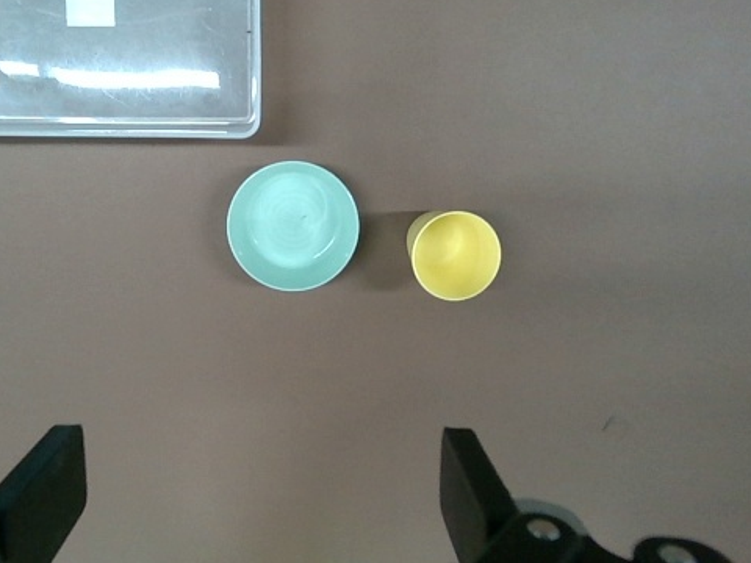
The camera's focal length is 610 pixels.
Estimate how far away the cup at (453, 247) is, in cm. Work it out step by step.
Actual size ≈ 8.3 cm
Opposite edges: (453, 211), (453, 301)
Size in the image = 301 - 211 = 90 px
Distance from the camera = focal length × actual size / size in the image = 610 × 8.3 / 90 = 56.3 cm
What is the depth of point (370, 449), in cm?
63.3
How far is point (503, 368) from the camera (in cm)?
61.8
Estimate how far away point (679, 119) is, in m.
0.574
